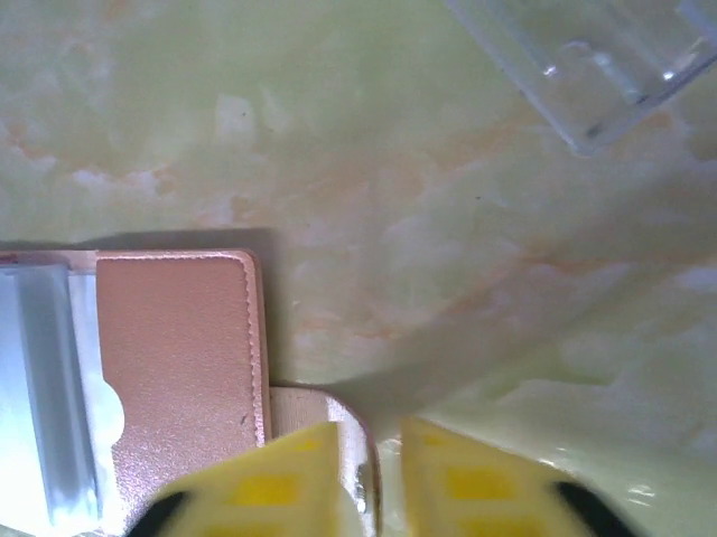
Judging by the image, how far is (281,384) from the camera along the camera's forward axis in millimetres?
129

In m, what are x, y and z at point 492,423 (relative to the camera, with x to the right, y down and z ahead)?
(0.033, 0.039, 0.111)

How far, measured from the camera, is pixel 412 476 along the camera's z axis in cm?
6.8

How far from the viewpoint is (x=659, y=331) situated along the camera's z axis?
0.096 m

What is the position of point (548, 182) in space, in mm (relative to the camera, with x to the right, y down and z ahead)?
(43, -20, 100)

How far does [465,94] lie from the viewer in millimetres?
104

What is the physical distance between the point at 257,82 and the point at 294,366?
0.081m

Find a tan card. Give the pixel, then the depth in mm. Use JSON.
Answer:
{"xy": [319, 408], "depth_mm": 126}

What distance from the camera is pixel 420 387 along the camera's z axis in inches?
4.55

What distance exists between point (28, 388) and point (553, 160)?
171mm

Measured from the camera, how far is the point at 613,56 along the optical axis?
0.093 meters

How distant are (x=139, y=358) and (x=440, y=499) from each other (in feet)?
0.359

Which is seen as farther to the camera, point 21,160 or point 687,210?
point 21,160

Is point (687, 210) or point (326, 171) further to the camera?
point (326, 171)

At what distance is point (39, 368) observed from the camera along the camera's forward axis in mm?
140

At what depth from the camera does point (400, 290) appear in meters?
0.115

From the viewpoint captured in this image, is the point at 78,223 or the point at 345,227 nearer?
the point at 345,227

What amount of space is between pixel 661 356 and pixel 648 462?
26 mm
